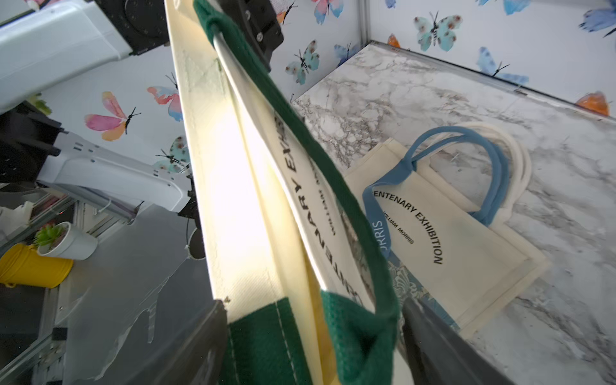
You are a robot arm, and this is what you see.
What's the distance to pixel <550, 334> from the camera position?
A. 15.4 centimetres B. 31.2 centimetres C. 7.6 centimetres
B.

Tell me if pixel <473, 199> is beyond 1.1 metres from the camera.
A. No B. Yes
A.

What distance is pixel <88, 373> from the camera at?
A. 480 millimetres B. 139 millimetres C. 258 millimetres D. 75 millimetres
A.

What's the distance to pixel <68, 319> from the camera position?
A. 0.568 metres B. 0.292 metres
A.

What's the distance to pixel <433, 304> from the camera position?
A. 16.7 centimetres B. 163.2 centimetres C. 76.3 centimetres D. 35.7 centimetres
D.

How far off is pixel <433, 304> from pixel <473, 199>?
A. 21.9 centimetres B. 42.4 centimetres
A.

